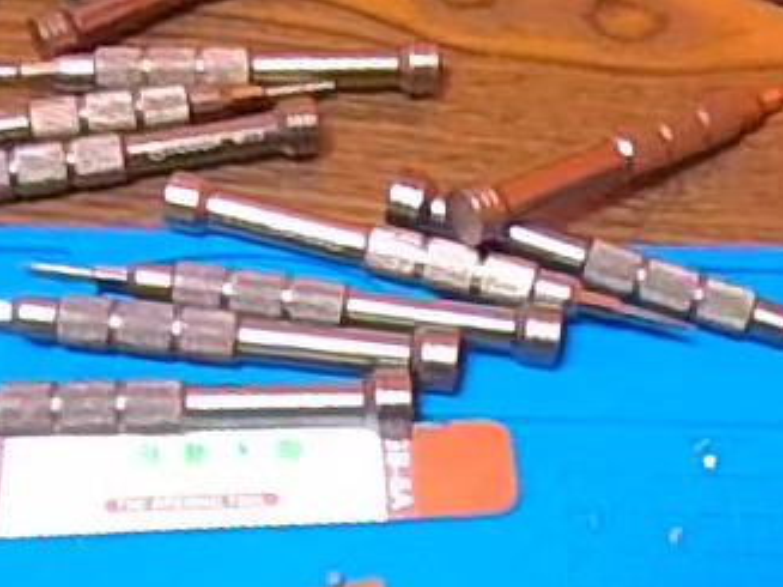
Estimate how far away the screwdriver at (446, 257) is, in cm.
27.2
